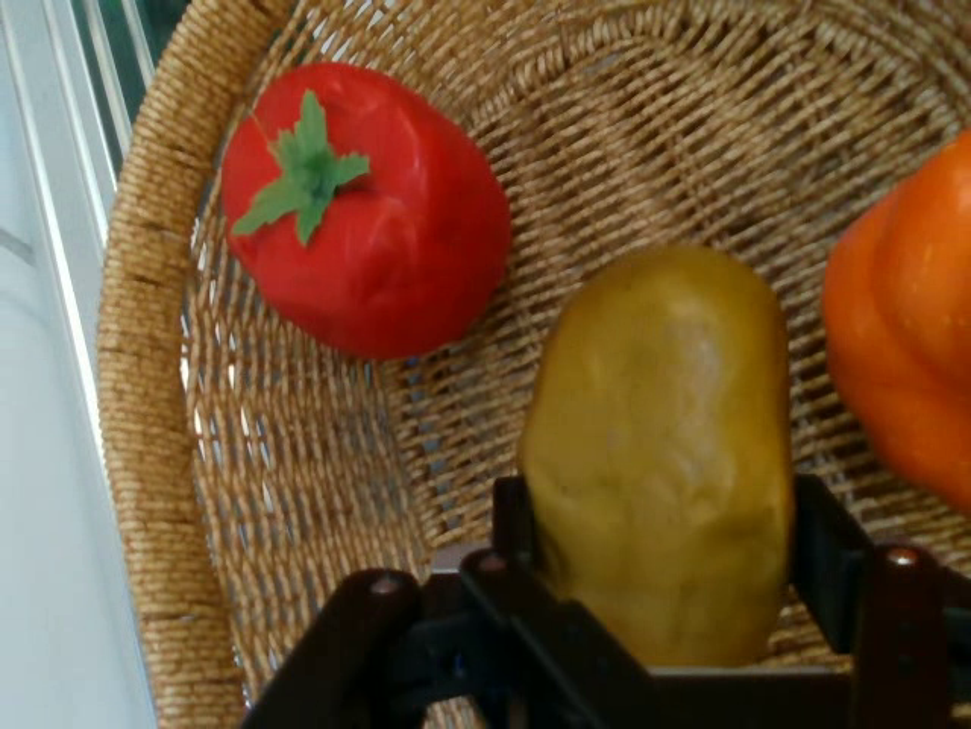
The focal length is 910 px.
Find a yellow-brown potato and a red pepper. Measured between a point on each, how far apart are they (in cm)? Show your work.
Yellow-brown potato: pixel (663, 447), depth ≈ 16.1 cm
Red pepper: pixel (364, 213), depth ≈ 21.3 cm
Difference in the image plane ≈ 7.7 cm
Depth difference = 21.3 - 16.1 = 5.2 cm
Straight-line distance = sqrt(difference in the image plane^2 + depth difference^2) = sqrt(7.7^2 + 5.2^2) = 9.3 cm
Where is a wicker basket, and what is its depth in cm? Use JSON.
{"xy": [146, 457], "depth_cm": 24.1}
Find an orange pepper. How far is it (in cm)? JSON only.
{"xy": [911, 350], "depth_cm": 16.0}
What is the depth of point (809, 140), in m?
0.228
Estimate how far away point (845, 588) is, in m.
0.145
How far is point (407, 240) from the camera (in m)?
0.213
